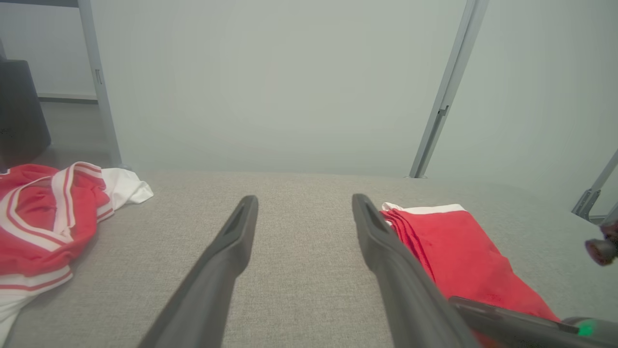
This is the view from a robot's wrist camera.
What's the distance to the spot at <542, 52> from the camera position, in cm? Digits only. 72.0
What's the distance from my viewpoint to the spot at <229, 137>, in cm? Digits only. 70.7
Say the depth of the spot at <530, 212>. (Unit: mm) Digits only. 440
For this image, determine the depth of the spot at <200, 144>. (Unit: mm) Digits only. 701
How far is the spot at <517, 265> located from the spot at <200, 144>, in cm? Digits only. 74.7
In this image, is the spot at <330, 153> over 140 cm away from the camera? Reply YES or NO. NO
